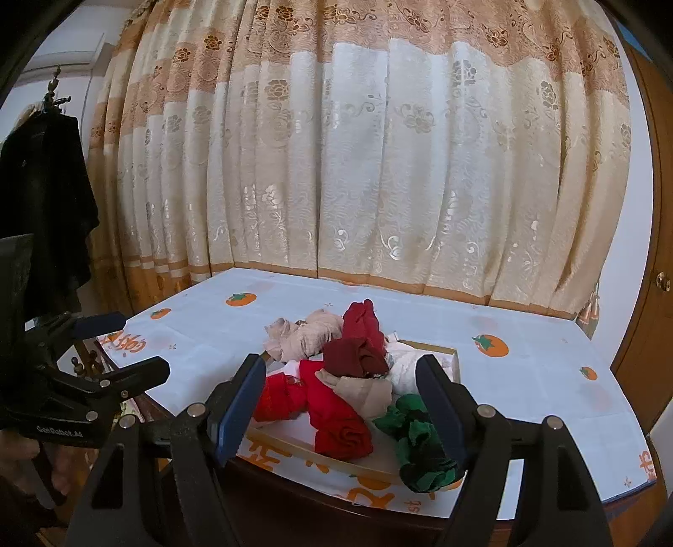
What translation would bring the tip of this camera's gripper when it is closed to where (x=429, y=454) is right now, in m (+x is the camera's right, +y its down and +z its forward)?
(0.085, 0.122, 0.072)

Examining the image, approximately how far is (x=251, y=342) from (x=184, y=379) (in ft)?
0.51

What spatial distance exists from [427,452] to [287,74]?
0.91 m

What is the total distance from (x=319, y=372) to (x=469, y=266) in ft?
1.65

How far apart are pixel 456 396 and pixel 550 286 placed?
694mm

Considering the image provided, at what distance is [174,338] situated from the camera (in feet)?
1.51

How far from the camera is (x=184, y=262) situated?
36.17 inches

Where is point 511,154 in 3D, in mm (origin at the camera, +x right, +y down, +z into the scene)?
(426, -335, 470)

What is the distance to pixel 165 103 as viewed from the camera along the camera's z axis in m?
0.64

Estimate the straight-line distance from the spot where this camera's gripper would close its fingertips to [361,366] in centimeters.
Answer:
18.5

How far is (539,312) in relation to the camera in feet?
1.88

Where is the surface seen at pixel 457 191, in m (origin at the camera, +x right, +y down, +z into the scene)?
(0.284, -0.237, 0.547)

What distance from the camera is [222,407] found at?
7.7 centimetres

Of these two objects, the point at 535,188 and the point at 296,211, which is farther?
the point at 296,211

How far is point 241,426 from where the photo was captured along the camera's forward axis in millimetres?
83

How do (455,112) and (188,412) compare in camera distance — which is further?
(455,112)

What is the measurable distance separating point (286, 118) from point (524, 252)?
2.460ft

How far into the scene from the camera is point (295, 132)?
2.003 feet

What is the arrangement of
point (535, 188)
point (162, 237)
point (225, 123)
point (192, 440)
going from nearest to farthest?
point (192, 440)
point (535, 188)
point (225, 123)
point (162, 237)

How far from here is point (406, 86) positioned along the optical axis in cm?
47.5

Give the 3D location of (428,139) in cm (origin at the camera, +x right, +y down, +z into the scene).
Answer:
(22.0, -37.4, 53.6)

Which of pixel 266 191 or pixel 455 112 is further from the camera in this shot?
pixel 266 191

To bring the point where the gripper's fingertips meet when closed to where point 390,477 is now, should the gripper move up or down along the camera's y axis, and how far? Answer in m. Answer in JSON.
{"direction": "down", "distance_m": 0.161}

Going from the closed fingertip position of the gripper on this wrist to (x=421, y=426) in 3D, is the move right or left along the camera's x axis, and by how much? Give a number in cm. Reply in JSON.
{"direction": "right", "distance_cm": 8.3}

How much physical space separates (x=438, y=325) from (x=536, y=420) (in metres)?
0.31

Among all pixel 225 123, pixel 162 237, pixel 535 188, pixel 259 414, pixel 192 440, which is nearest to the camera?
pixel 192 440

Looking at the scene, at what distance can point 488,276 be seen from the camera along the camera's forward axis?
2.010 ft
